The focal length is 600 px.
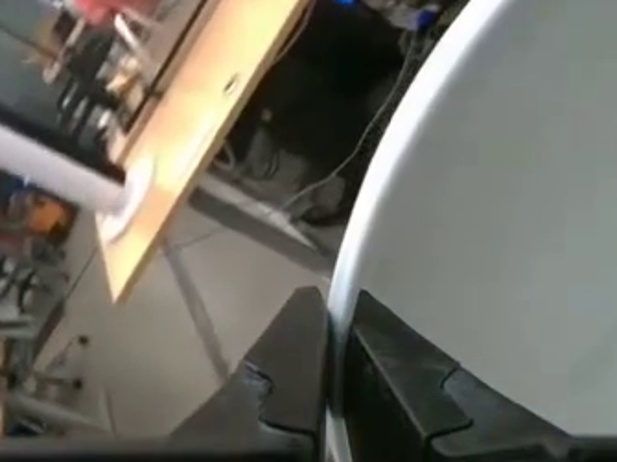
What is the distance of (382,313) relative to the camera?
93 mm

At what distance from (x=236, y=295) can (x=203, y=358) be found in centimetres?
31.7

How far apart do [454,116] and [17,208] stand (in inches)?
206.35

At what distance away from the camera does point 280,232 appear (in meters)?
2.022

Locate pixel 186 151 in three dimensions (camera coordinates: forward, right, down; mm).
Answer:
(1661, -344, -224)

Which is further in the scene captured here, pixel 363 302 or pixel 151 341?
pixel 151 341

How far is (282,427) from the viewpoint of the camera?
0.195 feet

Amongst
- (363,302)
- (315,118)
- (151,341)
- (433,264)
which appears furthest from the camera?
(151,341)

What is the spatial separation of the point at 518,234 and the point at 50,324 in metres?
5.036

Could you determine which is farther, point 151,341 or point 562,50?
point 151,341

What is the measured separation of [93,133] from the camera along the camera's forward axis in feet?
8.154

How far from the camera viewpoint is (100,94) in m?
2.435

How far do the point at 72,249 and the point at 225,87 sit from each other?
3830 millimetres

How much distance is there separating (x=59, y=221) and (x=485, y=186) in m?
5.353

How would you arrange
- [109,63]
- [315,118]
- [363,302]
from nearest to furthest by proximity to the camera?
[363,302] → [315,118] → [109,63]

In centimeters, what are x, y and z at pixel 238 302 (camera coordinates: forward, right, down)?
(266.8, -31.5, 31.8)

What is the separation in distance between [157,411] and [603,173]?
9.611 ft

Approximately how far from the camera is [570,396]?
14.2cm

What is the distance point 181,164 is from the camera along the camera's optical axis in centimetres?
164.2

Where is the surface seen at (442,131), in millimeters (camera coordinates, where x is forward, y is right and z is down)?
(105, 23, -17)

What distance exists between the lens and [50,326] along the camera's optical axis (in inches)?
182.08

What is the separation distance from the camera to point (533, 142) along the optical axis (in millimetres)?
116
